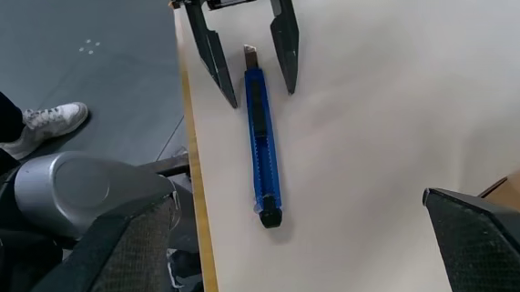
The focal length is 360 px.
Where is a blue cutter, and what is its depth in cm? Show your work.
Position in the image: (266, 177)
Edge pixels: (250, 137), (273, 135)
Size in the image = sqrt((273 - 250)^2 + (137 - 135)^2) = 23 px
Actual size: about 1.4 cm
Distance = focal length * actual size / size in the image = 360 * 1.4 / 23 = 21.9 cm
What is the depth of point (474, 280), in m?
0.078
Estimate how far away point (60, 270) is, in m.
0.060
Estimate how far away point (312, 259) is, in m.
0.200
